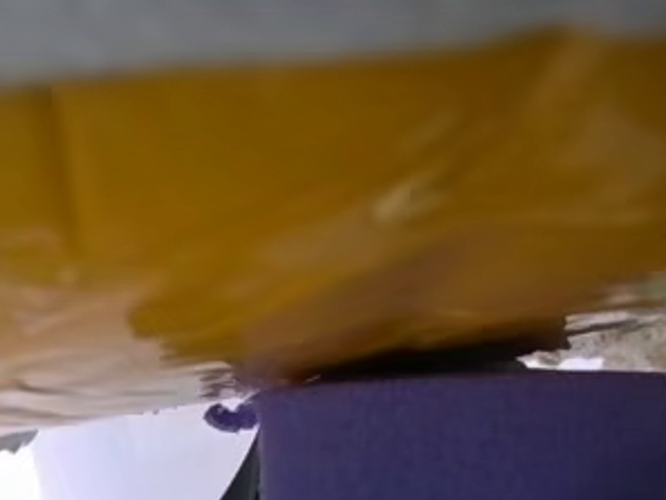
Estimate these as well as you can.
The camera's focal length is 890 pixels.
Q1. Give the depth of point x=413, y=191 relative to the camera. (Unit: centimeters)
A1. 4.8 cm

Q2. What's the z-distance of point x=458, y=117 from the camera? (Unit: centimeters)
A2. 4.6 cm

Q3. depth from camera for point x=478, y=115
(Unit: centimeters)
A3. 4.6 cm

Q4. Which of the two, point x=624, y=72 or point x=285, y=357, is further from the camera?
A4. point x=285, y=357

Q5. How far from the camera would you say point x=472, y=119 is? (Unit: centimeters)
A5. 4.6 cm

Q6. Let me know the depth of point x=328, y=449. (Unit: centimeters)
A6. 5.9 cm

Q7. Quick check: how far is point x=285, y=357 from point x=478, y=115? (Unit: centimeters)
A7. 2.8 cm

